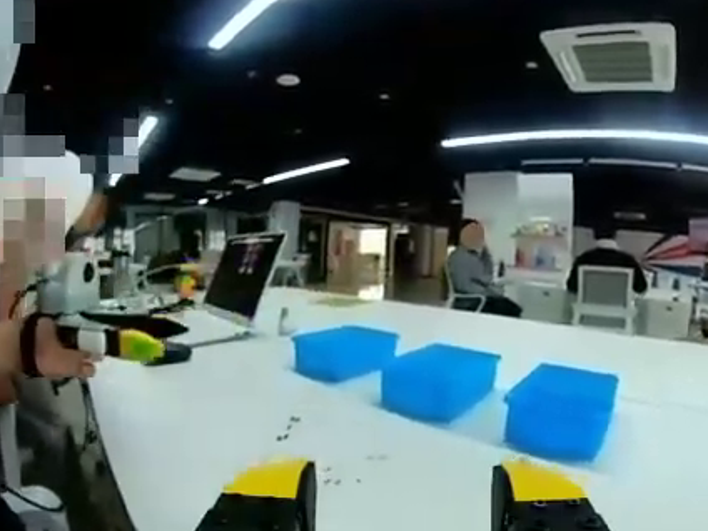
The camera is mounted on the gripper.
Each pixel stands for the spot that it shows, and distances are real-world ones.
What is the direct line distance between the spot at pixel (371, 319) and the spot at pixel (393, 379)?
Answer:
61 centimeters.
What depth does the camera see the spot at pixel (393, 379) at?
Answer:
44 centimeters.
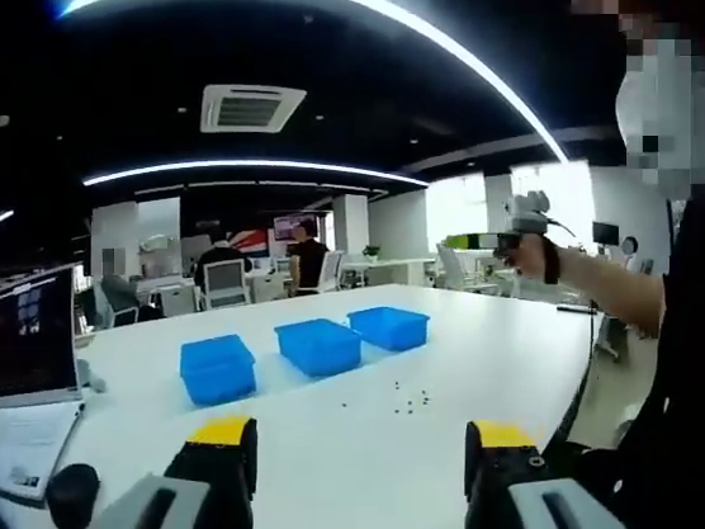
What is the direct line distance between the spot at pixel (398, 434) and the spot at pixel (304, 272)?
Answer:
228 centimeters.
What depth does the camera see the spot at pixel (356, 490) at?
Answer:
17 centimeters.
